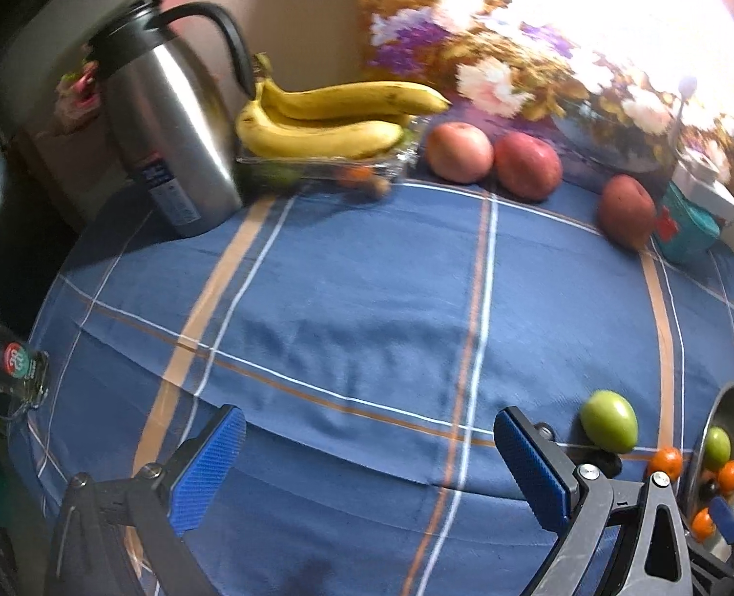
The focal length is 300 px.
Pixel (300, 246) — depth?
~0.265m
Give the depth of pixel (620, 367) relative to the camera.
~0.179m
Tell me the distance from the viewpoint to pixel (289, 449).
~0.177m
what is distance of pixel (391, 558) to the camera
~0.135m
what's the real distance pixel (391, 558) to pixel (620, 367)
~0.230m
how far between pixel (300, 246) and pixel (229, 338)
~0.103m
i need the depth for pixel (229, 338)
~0.223m
In this picture, how far from the camera is pixel (276, 79)?
~0.306m
